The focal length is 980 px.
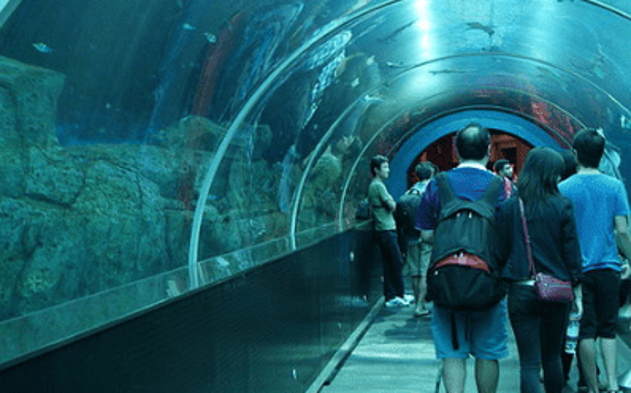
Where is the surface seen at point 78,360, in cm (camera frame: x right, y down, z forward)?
(-83, 58, 368)

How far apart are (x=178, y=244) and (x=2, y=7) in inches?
168

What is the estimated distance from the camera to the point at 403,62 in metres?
15.4

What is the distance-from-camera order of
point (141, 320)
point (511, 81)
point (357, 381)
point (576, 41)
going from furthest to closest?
point (511, 81)
point (576, 41)
point (357, 381)
point (141, 320)

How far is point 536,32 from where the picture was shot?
13556mm

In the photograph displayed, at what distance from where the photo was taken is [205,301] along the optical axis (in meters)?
5.35

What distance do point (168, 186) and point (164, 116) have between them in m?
0.67

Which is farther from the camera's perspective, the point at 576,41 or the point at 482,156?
the point at 576,41

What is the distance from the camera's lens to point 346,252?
1212cm

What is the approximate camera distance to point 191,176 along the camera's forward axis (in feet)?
28.5

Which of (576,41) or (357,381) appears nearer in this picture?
(357,381)

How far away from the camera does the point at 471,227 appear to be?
18.8 ft

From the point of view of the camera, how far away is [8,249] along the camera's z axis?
17.5 feet

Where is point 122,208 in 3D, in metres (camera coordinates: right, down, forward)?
(-1.32, 0.07, 7.07)

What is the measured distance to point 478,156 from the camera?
6.00 metres

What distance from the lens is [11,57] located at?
511cm

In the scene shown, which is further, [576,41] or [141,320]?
[576,41]

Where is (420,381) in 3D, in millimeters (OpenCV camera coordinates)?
(946, 1646, 8841)

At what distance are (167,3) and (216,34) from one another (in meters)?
1.18

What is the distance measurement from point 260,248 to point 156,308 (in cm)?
480

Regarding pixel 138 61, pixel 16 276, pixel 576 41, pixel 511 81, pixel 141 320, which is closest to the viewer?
pixel 141 320

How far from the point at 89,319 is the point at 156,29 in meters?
3.20

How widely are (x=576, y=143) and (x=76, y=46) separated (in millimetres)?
3269
